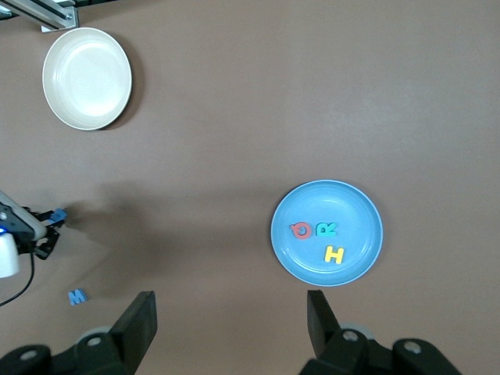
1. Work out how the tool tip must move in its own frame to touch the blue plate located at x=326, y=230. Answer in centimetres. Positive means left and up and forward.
-15.3, -6.3, 38.8
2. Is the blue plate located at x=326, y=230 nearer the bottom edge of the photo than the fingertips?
no
